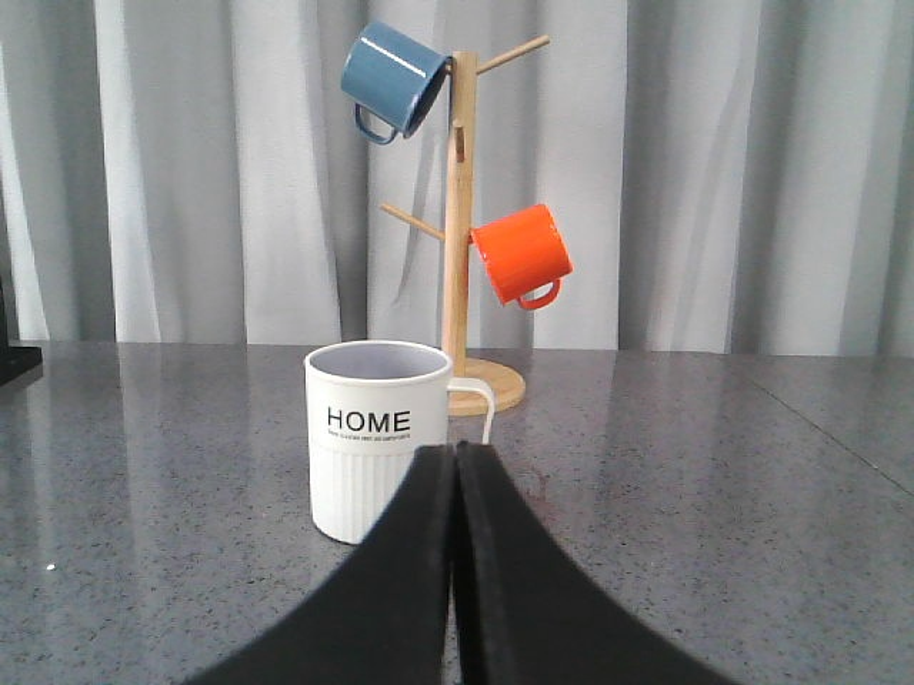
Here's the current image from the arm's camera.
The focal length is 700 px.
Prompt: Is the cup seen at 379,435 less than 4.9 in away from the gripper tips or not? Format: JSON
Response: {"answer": false}

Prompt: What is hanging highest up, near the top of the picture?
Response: A blue mug

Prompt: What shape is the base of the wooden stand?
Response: Round, like a flat disc

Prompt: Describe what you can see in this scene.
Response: A white mug with the word HOME on it stands on a dark speckled surface. Behind it is a wooden mug tree with a blue mug and an orange-red mug hanging from its pegs. Light grey curtains fill the background, and dark gripper fingers reach in from the bottom edge.

